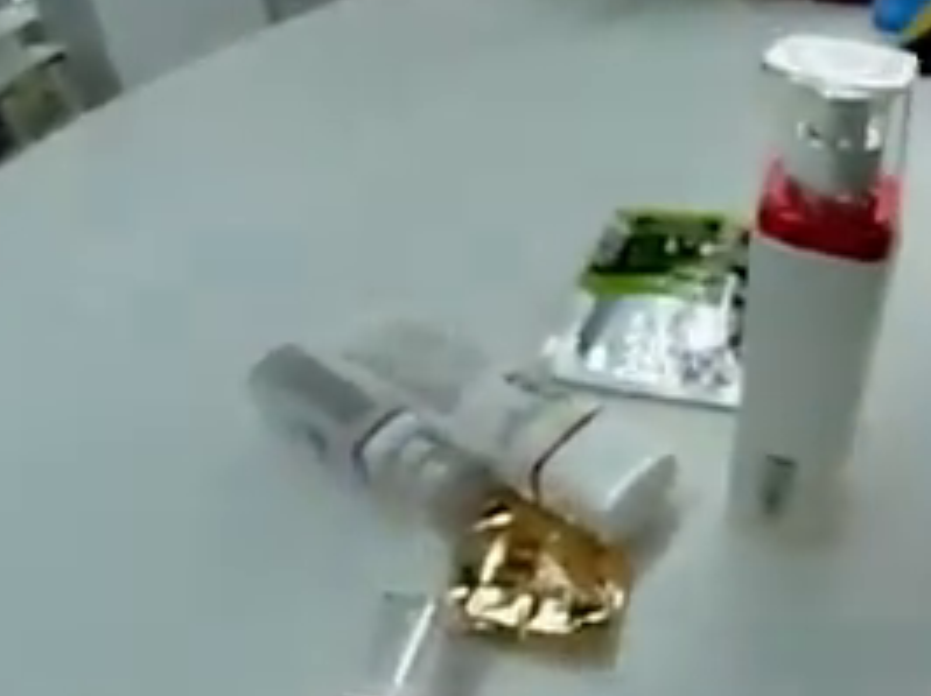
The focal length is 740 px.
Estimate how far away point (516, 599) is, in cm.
24.6
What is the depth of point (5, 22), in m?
3.253
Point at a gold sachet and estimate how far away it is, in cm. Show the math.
Location: (533, 575)
Endpoints: (452, 556), (626, 594)
Size in pixels = √((626 − 452)² + (594 − 556)²) = 178 px
Real size ≈ 6.3 cm
Depth = focal length × real size / size in pixels = 740 × 6.3 / 178 = 26.2 cm
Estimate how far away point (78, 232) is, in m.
0.555
